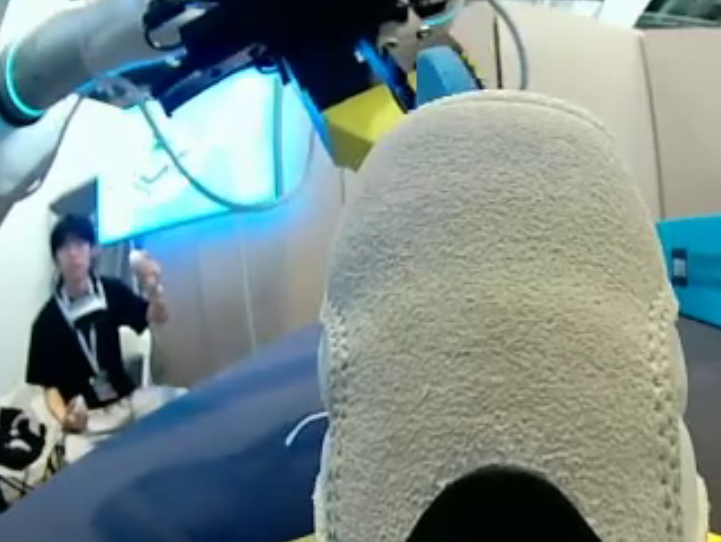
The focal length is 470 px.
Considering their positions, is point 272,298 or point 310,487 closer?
point 310,487

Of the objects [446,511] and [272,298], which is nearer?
[446,511]

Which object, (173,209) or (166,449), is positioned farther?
(173,209)

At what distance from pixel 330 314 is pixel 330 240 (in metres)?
1.97

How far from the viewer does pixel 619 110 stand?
164.1 centimetres

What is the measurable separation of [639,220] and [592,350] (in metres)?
0.03

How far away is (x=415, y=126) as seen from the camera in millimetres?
92

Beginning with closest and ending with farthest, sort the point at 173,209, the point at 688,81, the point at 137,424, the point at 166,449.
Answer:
the point at 166,449 → the point at 137,424 → the point at 688,81 → the point at 173,209

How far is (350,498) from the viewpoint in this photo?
0.234ft

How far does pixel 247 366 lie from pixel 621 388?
0.59 m

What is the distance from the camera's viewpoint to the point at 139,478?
0.909ft

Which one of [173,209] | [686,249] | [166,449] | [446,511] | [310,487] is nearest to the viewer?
[446,511]

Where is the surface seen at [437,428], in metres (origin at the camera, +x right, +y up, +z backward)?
(0.011, -0.024, -0.068)

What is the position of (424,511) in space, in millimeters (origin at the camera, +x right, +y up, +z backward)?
(8, -36, -63)

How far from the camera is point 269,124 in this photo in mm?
2005

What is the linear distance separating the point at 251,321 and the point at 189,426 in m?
1.77

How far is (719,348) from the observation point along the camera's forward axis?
353mm

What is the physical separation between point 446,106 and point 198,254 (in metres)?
2.23

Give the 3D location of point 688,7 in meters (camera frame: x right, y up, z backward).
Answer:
(2.752, 2.754, -3.226)

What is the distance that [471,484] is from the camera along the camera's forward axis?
61mm

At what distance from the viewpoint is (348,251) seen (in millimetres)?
89

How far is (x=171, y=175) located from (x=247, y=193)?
43.5 centimetres

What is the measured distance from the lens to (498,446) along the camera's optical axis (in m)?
0.06
